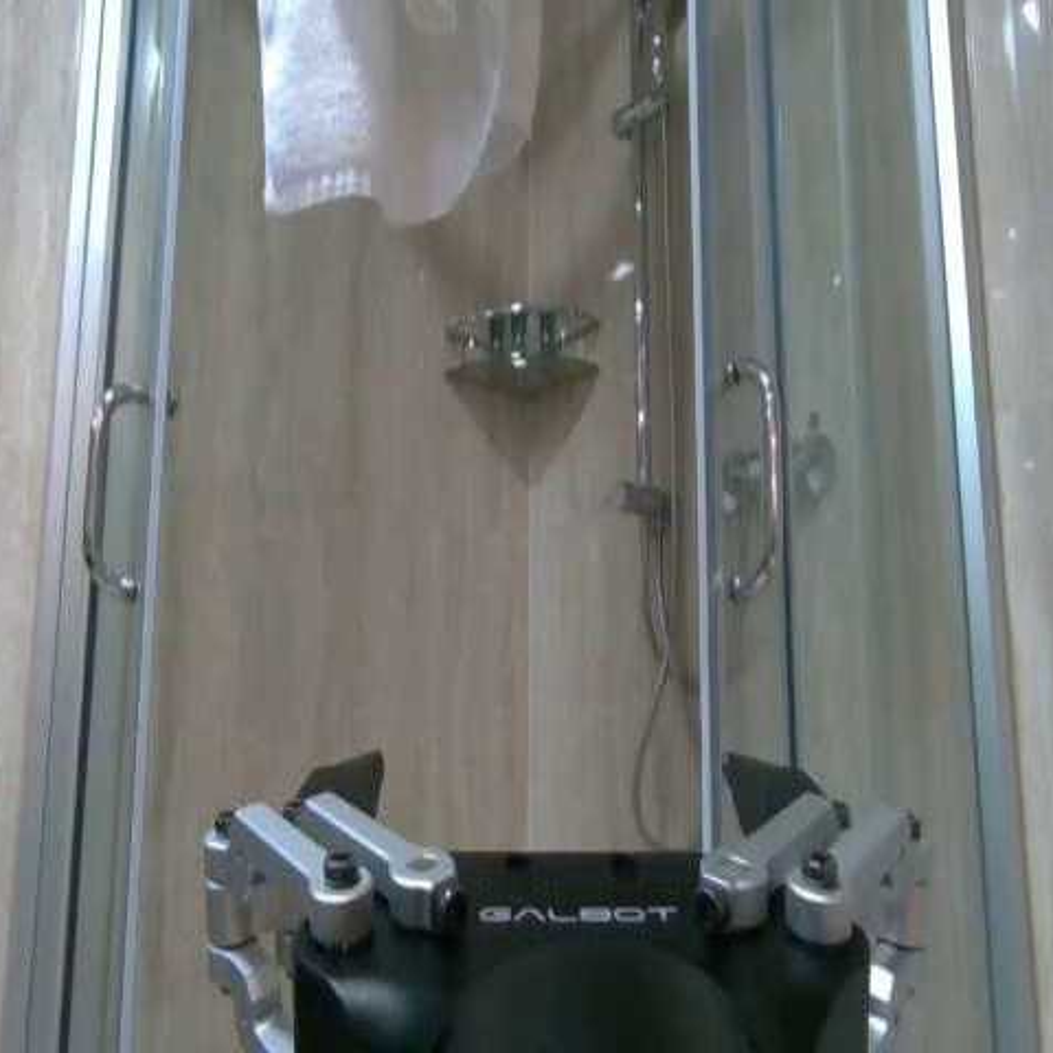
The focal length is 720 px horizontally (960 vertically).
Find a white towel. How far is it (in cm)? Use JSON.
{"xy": [395, 99], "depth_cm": 55.1}
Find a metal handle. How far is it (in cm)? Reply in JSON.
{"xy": [119, 395], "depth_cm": 68.5}
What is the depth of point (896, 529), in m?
0.948
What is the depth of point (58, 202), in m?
1.095
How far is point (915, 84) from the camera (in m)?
0.948
